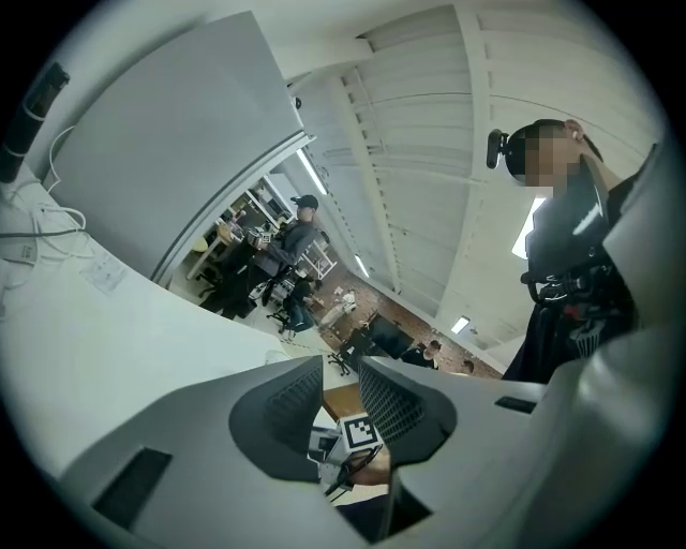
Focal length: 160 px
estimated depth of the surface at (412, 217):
8.2 feet
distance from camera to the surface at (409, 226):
8.9 feet
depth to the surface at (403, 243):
10.7 feet
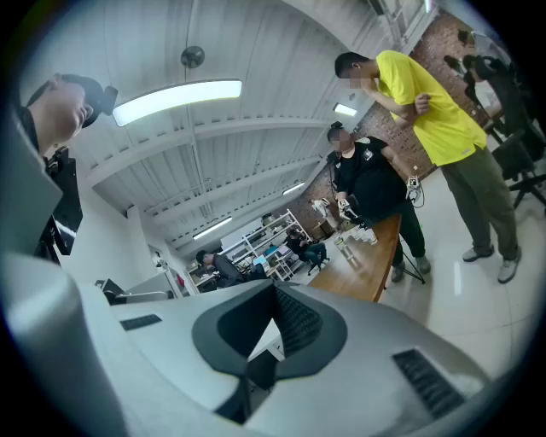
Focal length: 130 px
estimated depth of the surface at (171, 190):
6.6 feet
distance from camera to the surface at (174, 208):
7.7 feet
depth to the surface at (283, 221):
15.8 feet
